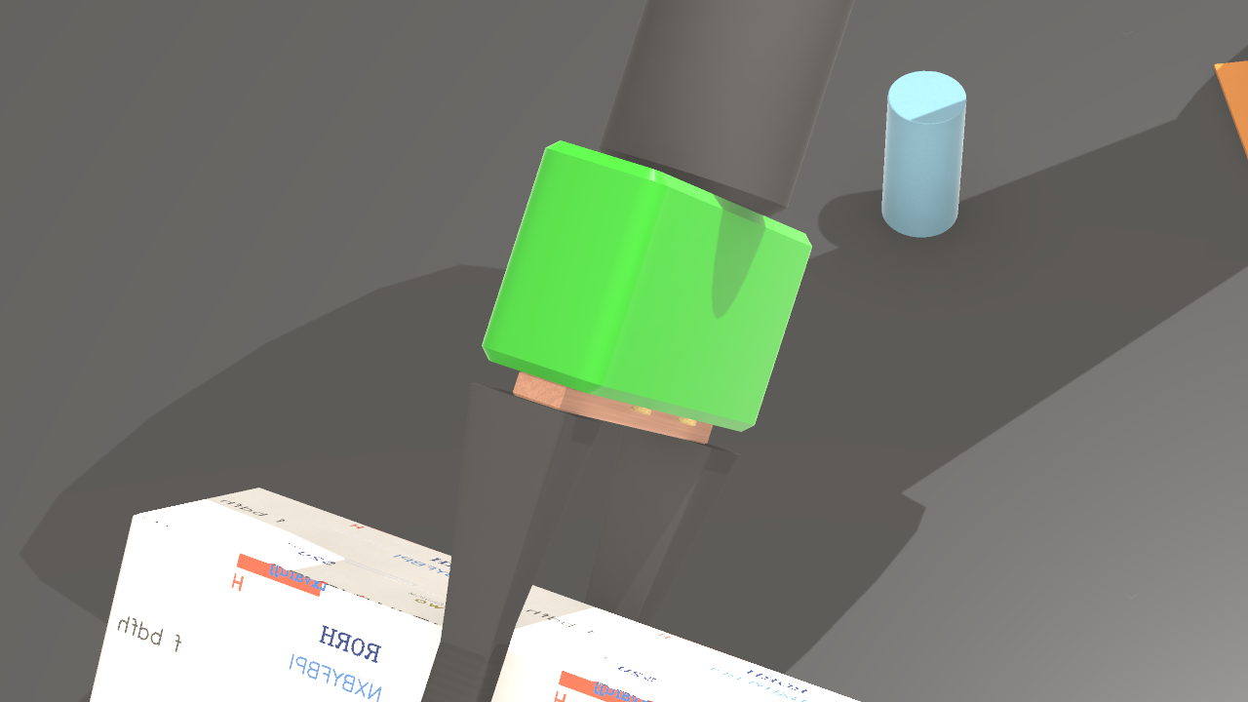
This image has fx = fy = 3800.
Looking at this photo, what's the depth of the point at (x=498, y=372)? 1.2 m
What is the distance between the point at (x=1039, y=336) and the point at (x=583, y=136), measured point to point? 0.2 m
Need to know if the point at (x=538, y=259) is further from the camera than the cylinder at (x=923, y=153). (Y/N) N
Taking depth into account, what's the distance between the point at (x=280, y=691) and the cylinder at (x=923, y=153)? 0.4 m
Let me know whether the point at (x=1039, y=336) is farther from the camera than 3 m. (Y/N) N
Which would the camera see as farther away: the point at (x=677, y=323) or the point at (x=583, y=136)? The point at (x=583, y=136)
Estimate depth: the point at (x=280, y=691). 0.9 m
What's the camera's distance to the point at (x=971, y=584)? 1.2 m
